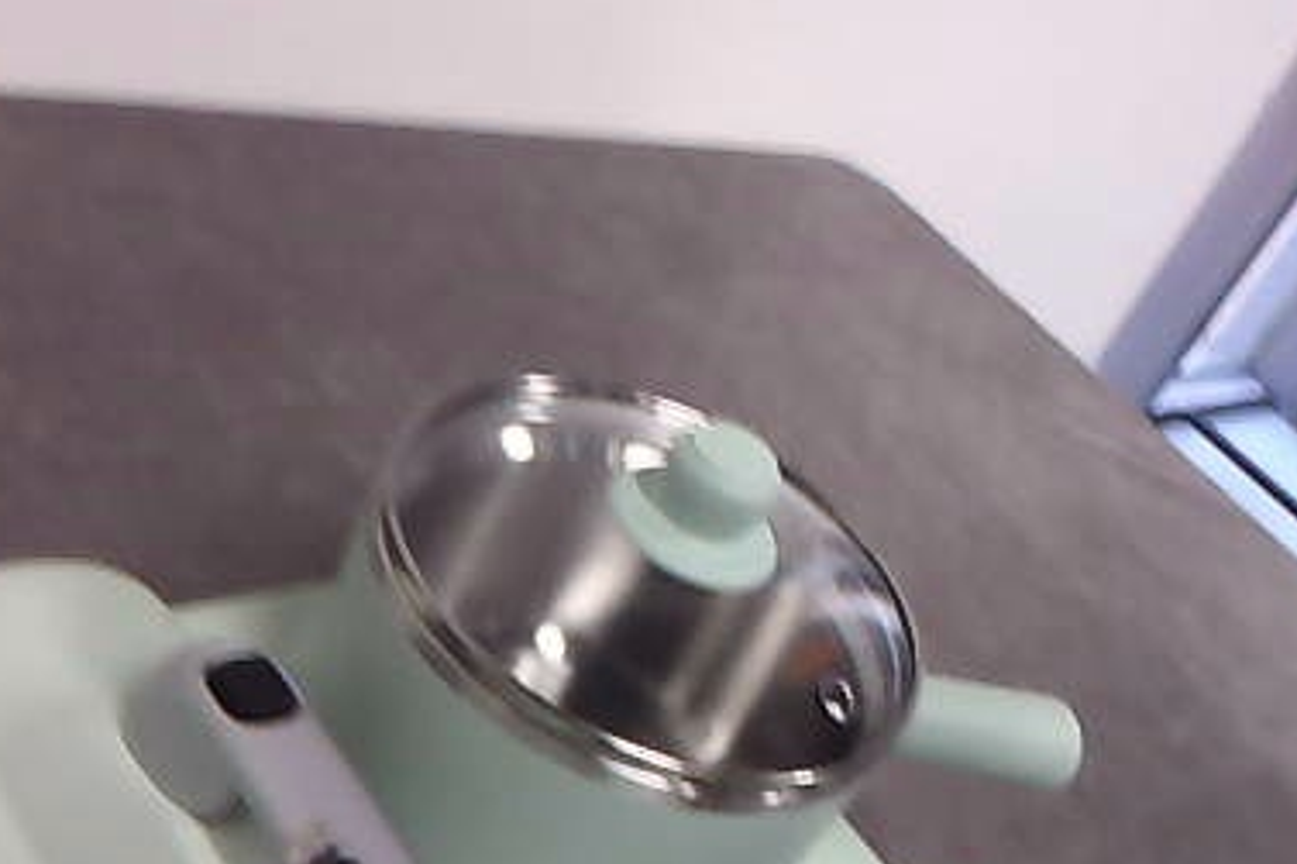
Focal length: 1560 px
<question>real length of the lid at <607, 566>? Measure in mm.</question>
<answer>152 millimeters.</answer>
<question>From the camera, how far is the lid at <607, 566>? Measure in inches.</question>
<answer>15.6 inches.</answer>
